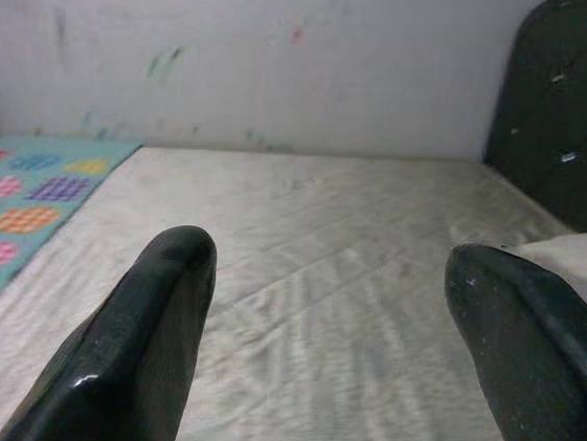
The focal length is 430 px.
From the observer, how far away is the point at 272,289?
78.8 cm

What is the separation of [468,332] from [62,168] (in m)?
1.361

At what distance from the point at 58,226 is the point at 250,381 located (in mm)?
625

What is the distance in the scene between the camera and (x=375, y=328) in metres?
0.705

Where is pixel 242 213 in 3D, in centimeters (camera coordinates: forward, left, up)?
(106.3, 12.6, 1.8)

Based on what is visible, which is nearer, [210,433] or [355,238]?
[210,433]

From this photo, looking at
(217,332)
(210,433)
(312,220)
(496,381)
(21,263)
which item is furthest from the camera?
(312,220)

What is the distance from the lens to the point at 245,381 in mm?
591

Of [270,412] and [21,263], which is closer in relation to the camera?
[270,412]

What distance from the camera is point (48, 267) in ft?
2.674

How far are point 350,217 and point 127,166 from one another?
2.311ft

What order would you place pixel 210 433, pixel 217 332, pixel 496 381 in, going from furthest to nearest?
pixel 217 332 → pixel 210 433 → pixel 496 381

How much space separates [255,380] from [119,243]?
0.474 m

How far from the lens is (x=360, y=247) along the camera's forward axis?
945mm

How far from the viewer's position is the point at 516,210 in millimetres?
1194

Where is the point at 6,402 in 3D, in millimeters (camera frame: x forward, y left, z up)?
(544, 361, -230)

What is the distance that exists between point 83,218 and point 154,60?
651 mm

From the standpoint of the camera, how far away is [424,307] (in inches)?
30.12

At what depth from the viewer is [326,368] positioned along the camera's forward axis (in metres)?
0.619

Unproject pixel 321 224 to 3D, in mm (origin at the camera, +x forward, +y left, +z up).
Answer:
(1035, -69, -10)

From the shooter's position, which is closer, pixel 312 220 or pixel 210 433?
pixel 210 433

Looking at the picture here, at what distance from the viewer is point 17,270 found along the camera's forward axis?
0.804 metres

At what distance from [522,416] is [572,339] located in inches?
0.73
